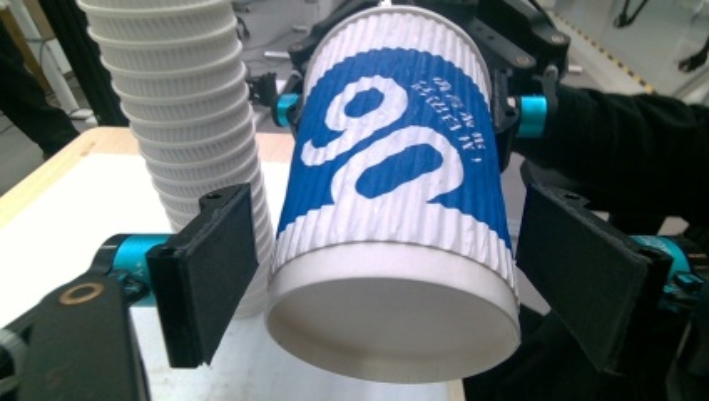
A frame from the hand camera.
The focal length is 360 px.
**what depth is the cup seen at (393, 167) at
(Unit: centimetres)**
8.7 centimetres.

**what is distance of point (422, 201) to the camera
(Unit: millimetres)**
81 millimetres.

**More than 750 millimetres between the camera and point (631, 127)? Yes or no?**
No.

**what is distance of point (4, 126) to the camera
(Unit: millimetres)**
1833 millimetres.

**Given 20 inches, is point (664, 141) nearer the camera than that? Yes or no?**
Yes.

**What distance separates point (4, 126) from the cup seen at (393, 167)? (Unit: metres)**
2.528 metres.

